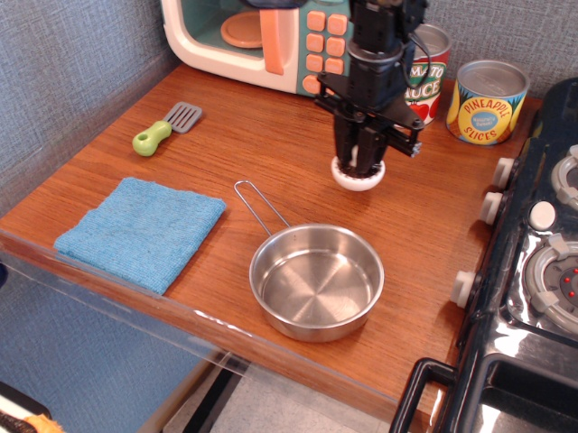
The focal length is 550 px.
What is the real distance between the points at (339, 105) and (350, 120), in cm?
1.5
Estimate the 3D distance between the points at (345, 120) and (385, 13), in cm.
9.7
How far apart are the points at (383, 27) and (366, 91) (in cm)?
5.2
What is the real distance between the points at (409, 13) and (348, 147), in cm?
12.8
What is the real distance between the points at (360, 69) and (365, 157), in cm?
7.4
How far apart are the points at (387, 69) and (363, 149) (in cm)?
6.8
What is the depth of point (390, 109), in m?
0.417
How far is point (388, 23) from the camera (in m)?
0.368
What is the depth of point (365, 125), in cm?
43.8
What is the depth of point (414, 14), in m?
0.377
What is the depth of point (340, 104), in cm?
44.4
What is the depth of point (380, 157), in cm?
46.4
